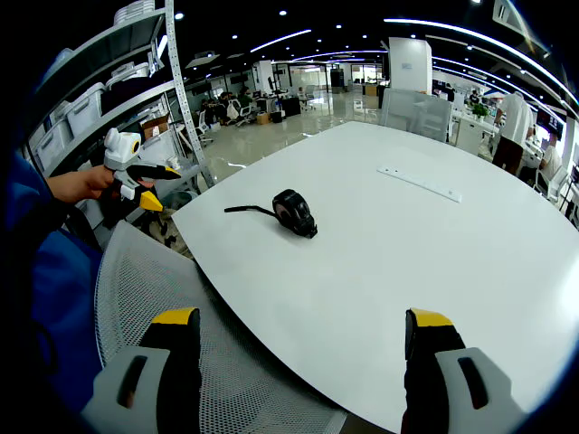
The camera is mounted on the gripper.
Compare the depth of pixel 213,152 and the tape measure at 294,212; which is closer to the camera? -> tape measure at 294,212
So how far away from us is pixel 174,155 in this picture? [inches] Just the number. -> 41.9
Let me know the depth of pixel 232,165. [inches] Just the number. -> 105.6
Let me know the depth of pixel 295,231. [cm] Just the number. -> 41.4
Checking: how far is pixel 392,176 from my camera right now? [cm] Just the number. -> 54.9
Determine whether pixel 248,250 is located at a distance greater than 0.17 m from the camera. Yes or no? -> Yes.
